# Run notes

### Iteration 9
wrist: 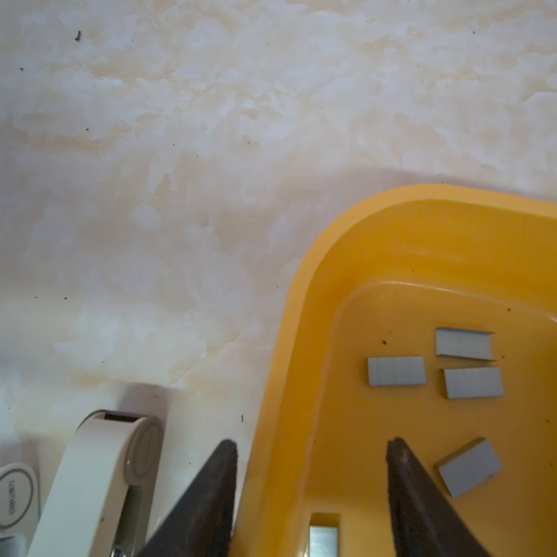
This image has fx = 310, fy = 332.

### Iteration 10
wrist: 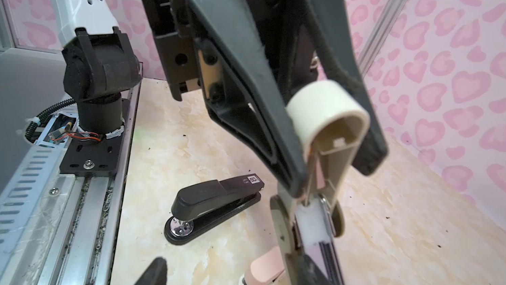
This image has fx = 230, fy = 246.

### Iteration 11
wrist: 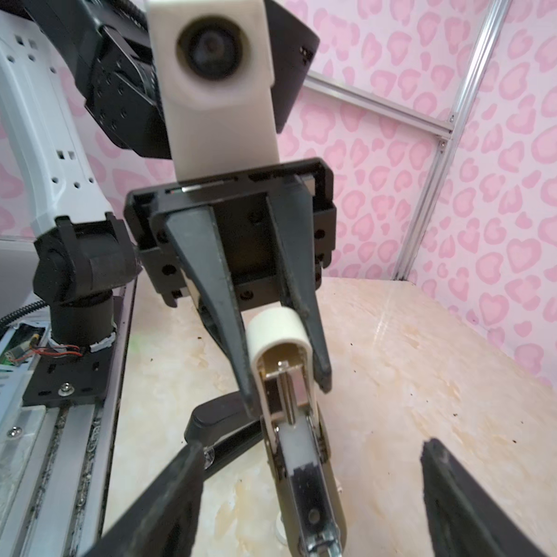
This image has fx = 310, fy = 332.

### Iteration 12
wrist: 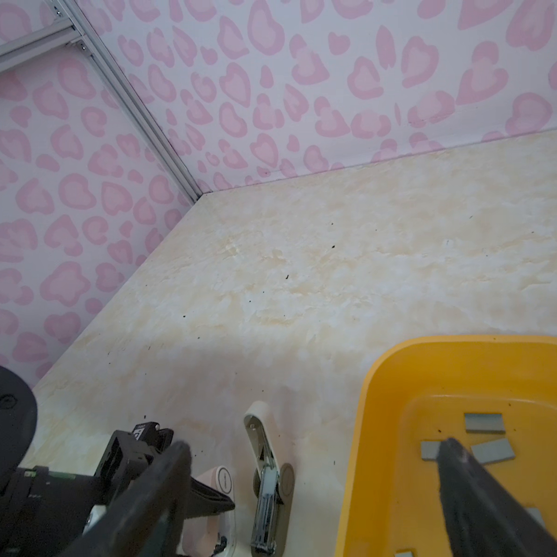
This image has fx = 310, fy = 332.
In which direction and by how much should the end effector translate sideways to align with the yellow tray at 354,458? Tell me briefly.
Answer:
3.1cm right or so.
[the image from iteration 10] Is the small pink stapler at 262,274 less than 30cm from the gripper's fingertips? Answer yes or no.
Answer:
yes
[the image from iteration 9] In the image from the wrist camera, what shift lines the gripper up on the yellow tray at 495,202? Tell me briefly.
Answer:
Jog 6.3cm right and 6.2cm up.
